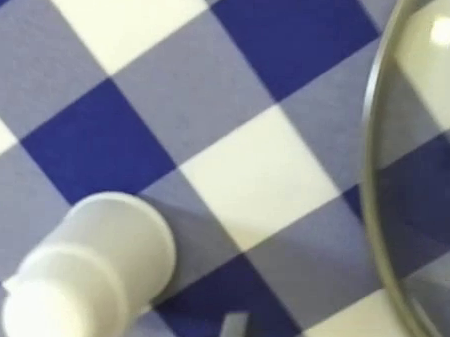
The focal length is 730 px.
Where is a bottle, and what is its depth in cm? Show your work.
Position in the image: (92, 277)
Endpoints: (43, 239), (133, 325)
Span in pixels = √((133 − 43)² + (325 − 239)²) = 124 px
True span ≈ 4.1 cm
Depth = focal length × true span / span in pixels = 730 × 4.1 / 124 = 24.1 cm
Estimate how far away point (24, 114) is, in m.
0.281
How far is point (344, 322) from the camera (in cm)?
29.9
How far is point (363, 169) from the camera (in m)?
0.268
